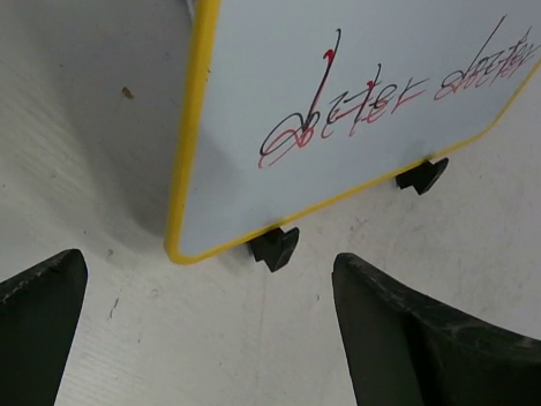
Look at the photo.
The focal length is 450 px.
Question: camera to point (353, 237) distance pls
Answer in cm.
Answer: 33.7 centimetres

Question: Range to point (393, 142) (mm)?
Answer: 280 millimetres

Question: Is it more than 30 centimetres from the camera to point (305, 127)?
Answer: no

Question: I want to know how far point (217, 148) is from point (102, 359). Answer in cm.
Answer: 13.2 centimetres

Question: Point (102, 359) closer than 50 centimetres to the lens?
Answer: yes

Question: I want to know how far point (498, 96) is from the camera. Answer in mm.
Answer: 341 millimetres

